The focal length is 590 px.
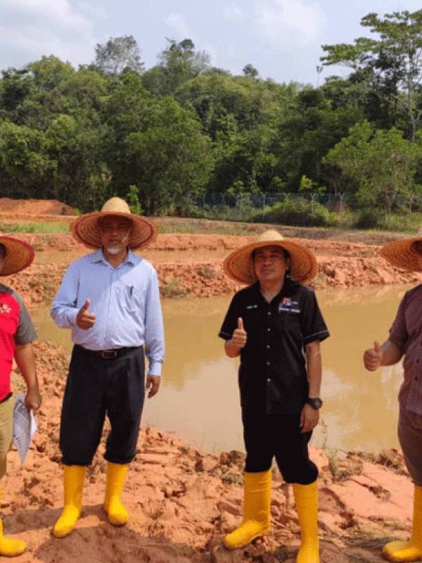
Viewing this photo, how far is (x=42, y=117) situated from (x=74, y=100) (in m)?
5.48

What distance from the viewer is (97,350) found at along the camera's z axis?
9.12 ft

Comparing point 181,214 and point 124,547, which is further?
point 181,214

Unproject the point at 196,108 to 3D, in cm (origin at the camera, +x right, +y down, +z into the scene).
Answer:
(-101, -1204, 4112)

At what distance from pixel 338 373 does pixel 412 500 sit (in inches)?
137

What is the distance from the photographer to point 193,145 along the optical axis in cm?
2697

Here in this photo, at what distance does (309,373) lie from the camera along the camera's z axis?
2635 millimetres

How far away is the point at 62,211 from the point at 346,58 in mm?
15937

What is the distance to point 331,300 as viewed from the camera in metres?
11.8

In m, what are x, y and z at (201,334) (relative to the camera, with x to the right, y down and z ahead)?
(-0.14, 0.81, 8.95)

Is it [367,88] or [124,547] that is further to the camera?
[367,88]

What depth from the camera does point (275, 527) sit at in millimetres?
2969

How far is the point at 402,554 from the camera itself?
2645mm

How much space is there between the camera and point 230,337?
273 cm

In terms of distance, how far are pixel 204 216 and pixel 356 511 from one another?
25.9 m

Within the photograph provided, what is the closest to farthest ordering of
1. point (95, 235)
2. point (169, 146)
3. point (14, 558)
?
point (14, 558) → point (95, 235) → point (169, 146)

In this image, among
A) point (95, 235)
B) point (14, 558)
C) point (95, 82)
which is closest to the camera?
point (14, 558)

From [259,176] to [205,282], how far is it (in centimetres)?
2111

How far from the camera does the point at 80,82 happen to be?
47500 mm

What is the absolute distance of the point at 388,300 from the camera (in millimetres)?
11977

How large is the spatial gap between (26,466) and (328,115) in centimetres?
2723

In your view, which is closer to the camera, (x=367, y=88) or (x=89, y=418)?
(x=89, y=418)

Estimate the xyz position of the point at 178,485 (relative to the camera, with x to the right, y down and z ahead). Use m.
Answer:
(-0.19, 1.20, 3.47)
